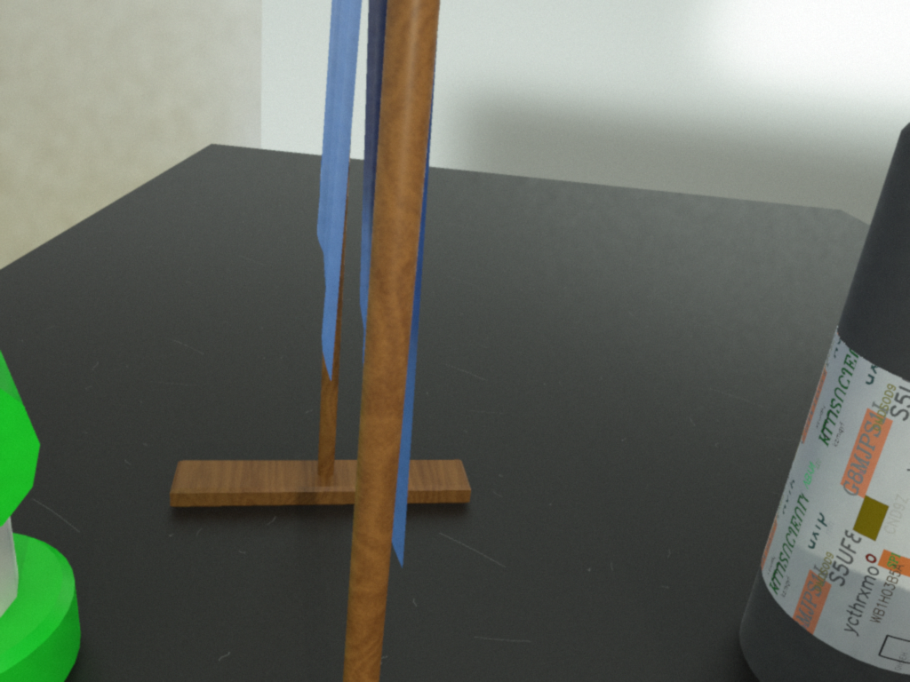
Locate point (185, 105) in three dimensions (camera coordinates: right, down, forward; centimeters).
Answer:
(-133.3, -116.6, 387.5)

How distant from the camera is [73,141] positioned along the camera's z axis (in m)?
3.154

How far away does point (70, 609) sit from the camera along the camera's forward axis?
11.89 inches

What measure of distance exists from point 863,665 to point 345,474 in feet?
0.855

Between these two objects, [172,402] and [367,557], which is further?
[172,402]

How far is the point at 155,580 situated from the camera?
14.23 inches

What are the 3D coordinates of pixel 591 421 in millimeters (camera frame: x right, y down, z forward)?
(95, 56, 548)

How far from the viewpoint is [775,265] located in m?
0.973

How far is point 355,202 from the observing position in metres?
1.039

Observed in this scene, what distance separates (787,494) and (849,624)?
5.5 centimetres

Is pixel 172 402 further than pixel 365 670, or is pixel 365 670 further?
pixel 172 402

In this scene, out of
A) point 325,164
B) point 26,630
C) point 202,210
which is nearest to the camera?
point 325,164

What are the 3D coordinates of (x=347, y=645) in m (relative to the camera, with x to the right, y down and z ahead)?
(-0.025, 0.072, 0.185)

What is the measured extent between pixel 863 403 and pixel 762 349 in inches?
17.40

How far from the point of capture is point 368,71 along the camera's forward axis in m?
0.324

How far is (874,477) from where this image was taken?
28.6cm

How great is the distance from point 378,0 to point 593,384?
0.387m

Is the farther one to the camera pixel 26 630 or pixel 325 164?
pixel 26 630

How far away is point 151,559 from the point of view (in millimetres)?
374

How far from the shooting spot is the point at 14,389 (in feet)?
0.824

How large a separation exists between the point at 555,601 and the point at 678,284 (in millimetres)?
555

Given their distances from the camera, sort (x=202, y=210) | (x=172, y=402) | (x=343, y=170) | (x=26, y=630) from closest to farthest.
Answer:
(x=343, y=170) < (x=26, y=630) < (x=172, y=402) < (x=202, y=210)

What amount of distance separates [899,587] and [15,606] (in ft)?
1.079
